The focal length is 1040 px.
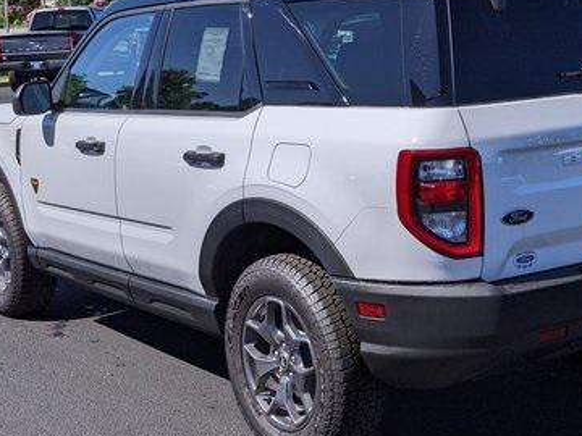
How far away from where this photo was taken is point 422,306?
3.54m

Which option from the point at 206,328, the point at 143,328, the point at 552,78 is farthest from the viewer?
the point at 143,328

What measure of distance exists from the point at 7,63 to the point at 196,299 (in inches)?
875

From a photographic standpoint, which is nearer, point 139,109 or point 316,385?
point 316,385

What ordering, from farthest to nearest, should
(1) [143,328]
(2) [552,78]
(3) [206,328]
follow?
(1) [143,328] > (3) [206,328] > (2) [552,78]

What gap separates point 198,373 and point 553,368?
1.79 m

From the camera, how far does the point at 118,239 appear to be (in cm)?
506

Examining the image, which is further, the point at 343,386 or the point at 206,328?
the point at 206,328

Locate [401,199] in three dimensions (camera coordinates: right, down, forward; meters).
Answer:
(0.37, -0.06, 3.50)

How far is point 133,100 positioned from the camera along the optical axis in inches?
199

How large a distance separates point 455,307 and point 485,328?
0.42 ft

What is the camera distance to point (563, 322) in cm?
368

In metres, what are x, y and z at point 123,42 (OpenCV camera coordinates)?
(-0.84, -0.88, 5.27)

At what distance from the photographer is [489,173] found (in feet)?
11.5

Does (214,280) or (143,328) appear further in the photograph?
(143,328)

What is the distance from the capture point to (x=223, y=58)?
14.7 feet

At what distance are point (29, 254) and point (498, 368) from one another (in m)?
3.20

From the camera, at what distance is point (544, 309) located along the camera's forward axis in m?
3.61

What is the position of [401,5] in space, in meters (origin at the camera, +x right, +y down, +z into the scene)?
(0.40, -0.76, 3.70)

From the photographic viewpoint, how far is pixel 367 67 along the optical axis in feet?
12.4

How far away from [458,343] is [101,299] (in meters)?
3.76

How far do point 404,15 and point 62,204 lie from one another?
2.56 m

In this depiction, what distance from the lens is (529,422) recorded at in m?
4.52
